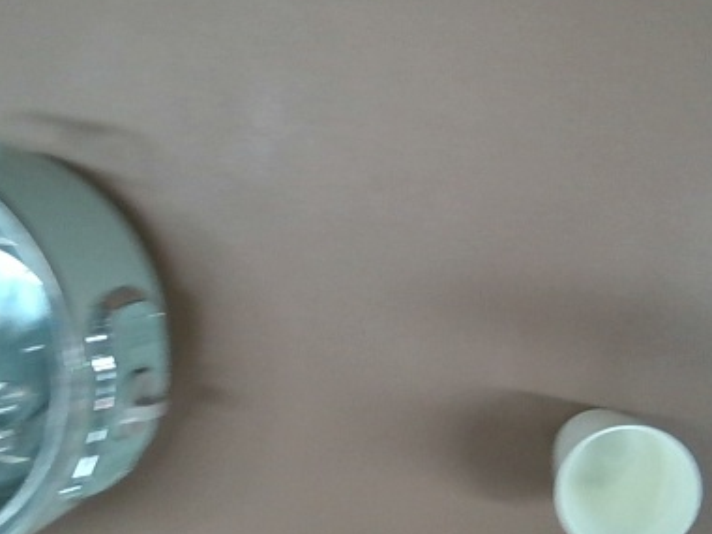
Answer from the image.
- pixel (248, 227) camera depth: 48.4 centimeters
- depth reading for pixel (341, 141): 47.5 centimeters
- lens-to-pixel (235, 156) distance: 48.3 centimeters
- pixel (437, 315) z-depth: 47.5 centimeters
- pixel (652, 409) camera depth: 46.4 centimeters
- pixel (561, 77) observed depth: 45.9 centimeters
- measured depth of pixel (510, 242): 46.8 centimeters
